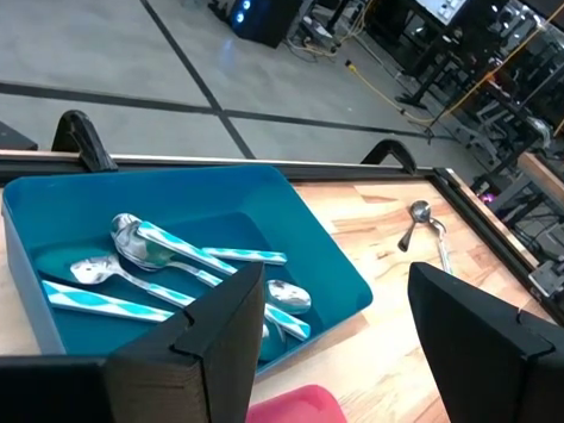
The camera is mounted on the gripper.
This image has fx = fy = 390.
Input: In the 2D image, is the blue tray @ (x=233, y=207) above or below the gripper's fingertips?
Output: above
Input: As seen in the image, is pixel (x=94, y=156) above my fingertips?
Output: yes
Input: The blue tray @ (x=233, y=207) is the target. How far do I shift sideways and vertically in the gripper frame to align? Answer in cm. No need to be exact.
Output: left: 9 cm, then down: 9 cm
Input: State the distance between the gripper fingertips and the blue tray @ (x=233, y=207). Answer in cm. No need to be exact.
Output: 33 cm
